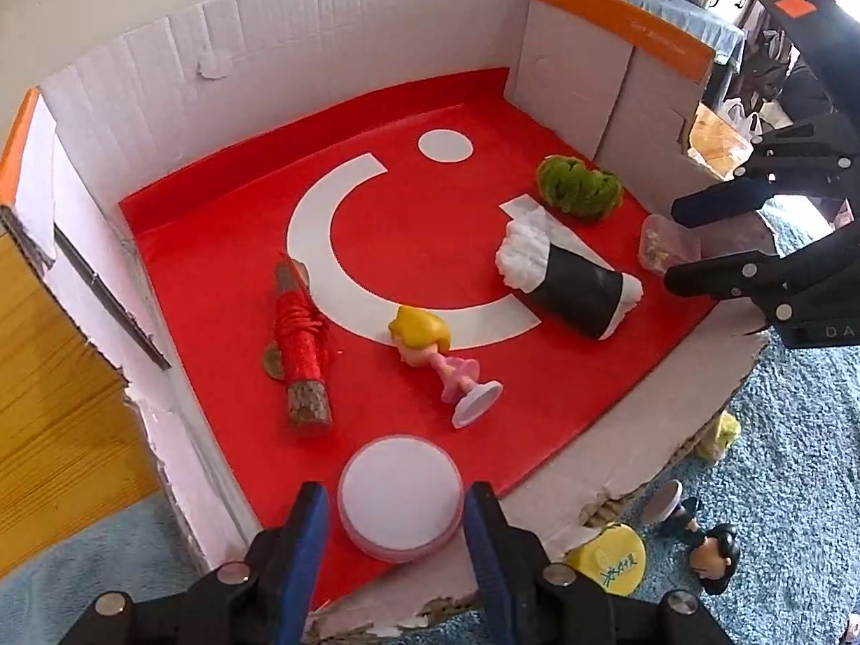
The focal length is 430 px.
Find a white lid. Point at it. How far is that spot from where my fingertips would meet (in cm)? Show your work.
Where the fingertips would meet: at (394, 497), depth ≈ 13.1 cm
White lid: at (400, 496), depth ≈ 12.4 cm
Ahead = object depth − fingertip depth = 12.4 − 13.1 = -0.7 cm
Right of the fingertips ≈ 0.2 cm
Down from the fingertips ≈ -0.2 cm
Distance = √(ahead² + right² + down²) = √((-0.7)² + 0.2² + (-0.2)²) = 0.8 cm
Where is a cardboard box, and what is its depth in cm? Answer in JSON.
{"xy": [283, 33], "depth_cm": 14.7}
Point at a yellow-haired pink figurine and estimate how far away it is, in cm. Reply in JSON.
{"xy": [437, 355], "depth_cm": 14.6}
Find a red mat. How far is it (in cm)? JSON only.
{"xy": [227, 292], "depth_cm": 17.8}
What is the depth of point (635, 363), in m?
0.17
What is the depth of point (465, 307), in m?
0.18
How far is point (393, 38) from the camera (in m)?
0.18
